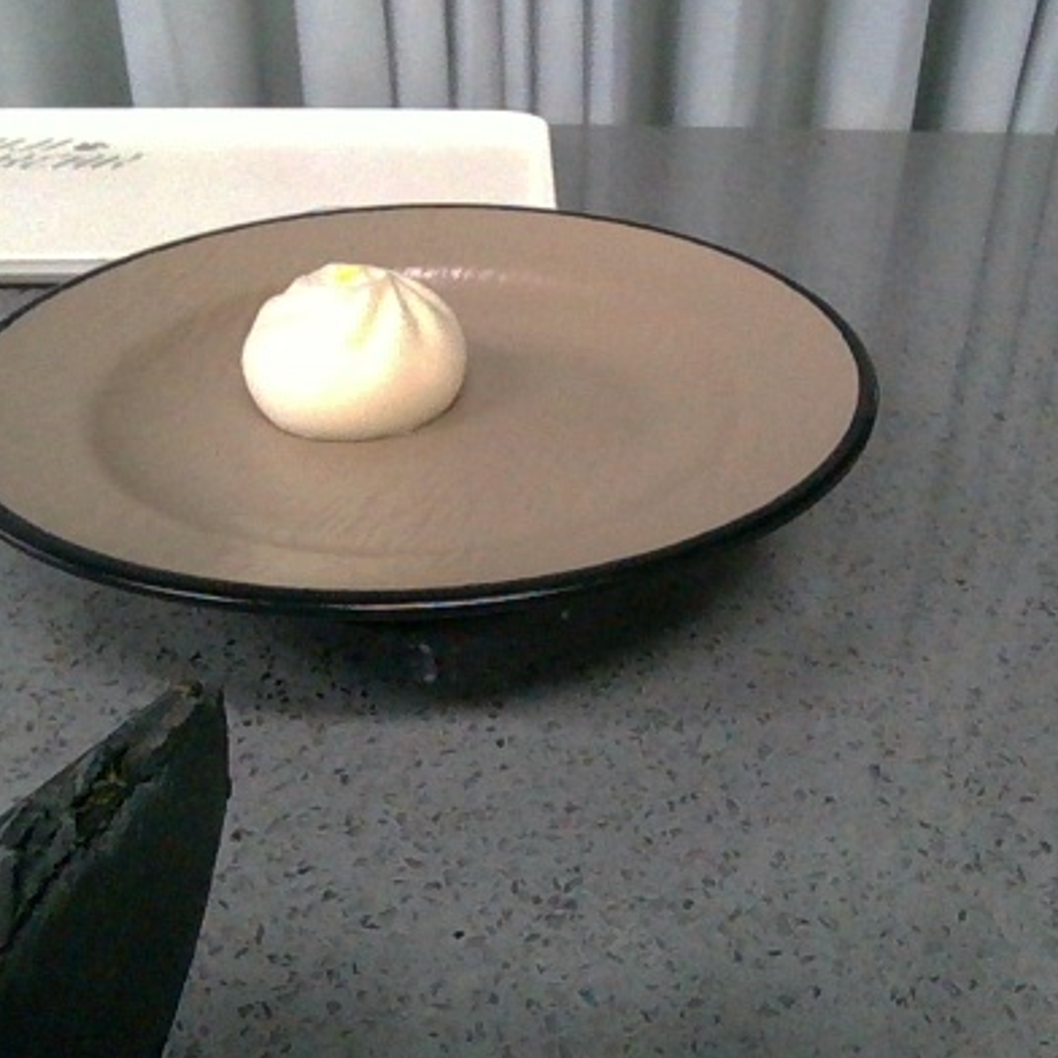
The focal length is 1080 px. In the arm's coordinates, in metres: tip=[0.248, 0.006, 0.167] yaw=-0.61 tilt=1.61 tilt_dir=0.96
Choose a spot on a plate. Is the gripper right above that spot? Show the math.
Plate: at (662, 400)
Going straight down, the gripper lands: below the picture
Offset right in the picture ≈ 0.022 m
Offset up in the picture ≈ 0.191 m
Picture right, in the arm's axes = (cos(yaw), sin(yaw)) = (cos(-0.61), sin(-0.61)) = (0.820, -0.573)
Picture up, in the arm's axes = (-sin(yaw), cos(yaw)) = (0.573, 0.820)
Move = offset right * picture right + offset up * picture up = 0.022 * (0.820, -0.573) + 0.191 * (0.573, 0.820) = (0.127, 0.144) m
New position = tip + move = (0.248, 0.006) + (0.127, 0.144) = (0.375, 0.150) m
Length of the move = sqrt(0.127^2 + 0.144^2) = 0.192 m
Lined up (within 0.02 m)? 0.192 >= 0.02, so no
